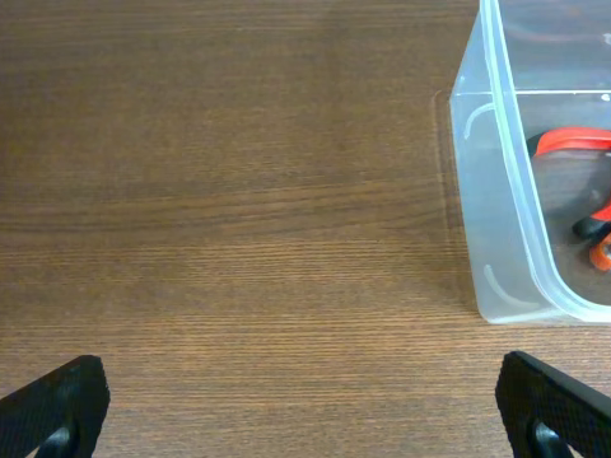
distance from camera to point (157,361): 238 mm
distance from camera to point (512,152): 163 mm
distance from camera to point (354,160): 280 mm
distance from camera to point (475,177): 239 mm
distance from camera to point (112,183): 282 mm
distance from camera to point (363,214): 265 mm
